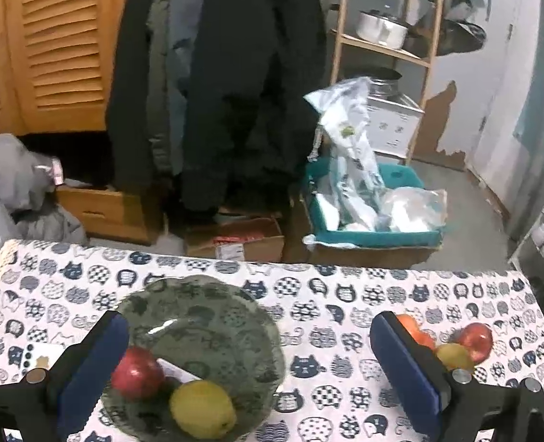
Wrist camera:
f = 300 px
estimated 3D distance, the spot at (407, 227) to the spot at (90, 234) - 99.6 centimetres
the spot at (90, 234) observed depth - 90.6 centimetres
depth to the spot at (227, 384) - 33.9 centimetres
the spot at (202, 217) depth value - 91.1 centimetres
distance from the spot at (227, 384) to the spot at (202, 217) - 63.4 centimetres
